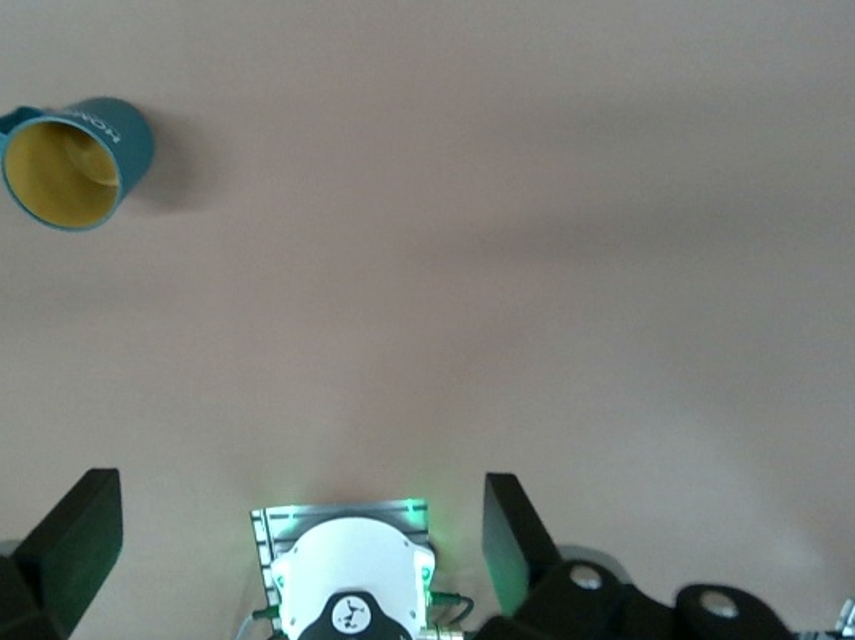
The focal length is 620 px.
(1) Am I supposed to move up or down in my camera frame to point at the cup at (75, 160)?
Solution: up
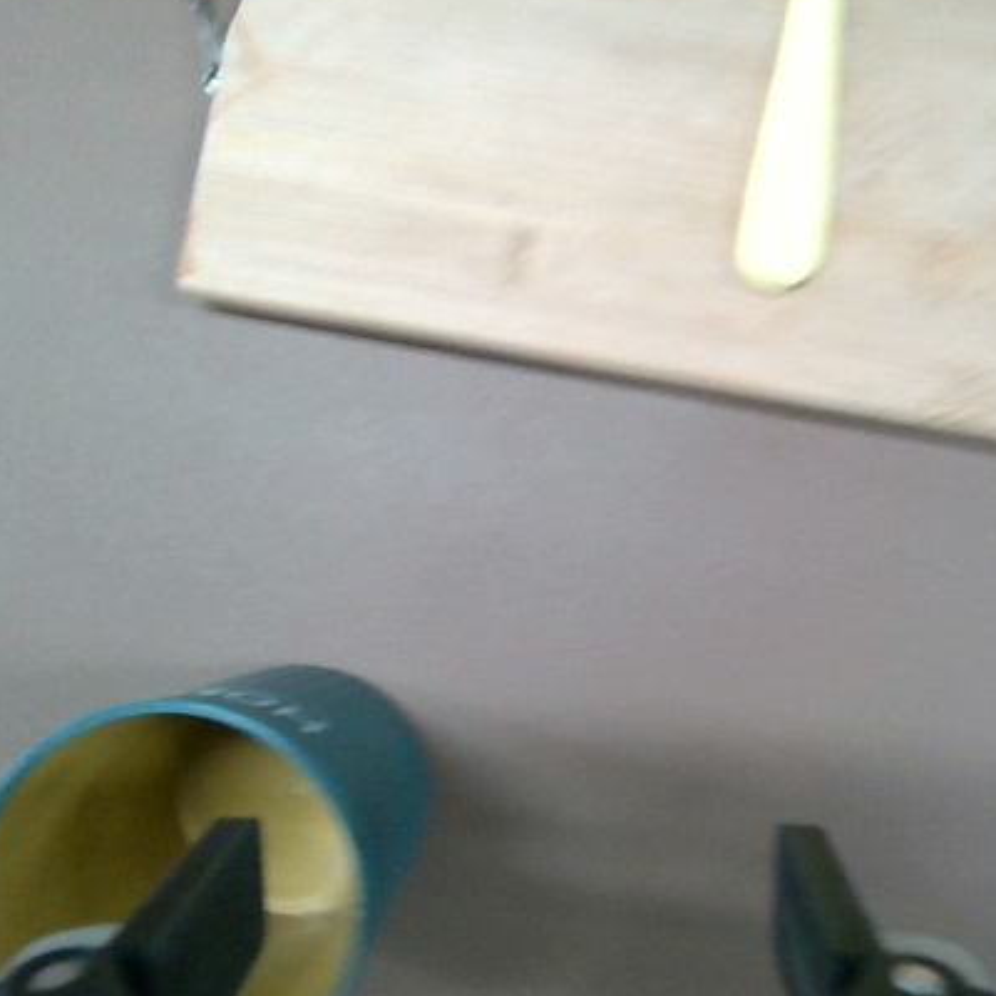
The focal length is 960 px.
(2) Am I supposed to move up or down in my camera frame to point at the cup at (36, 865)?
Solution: down
